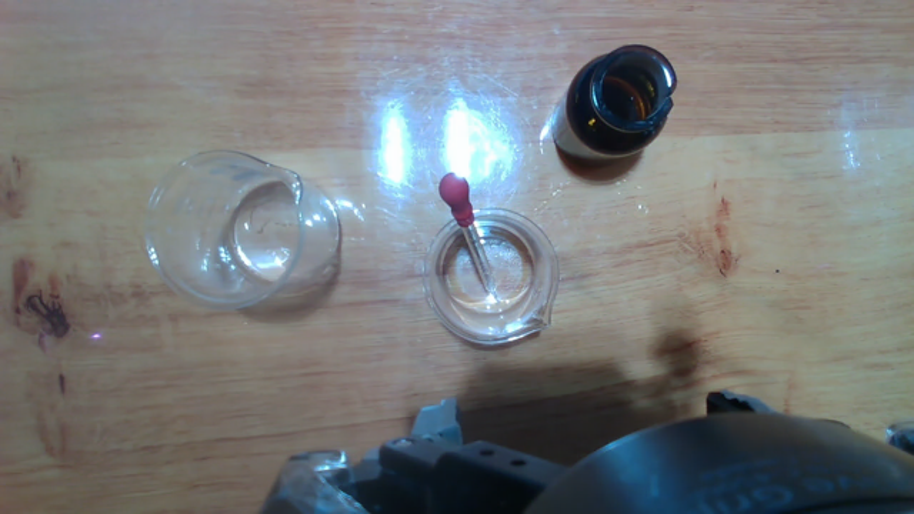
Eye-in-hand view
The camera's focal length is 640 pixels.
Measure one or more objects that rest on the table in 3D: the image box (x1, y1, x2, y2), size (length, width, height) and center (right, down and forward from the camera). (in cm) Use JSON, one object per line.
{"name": "brown glass bottle", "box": [553, 46, 677, 160], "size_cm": [5.2, 4.9, 10.2], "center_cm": [8.2, -8.1, 37.0]}

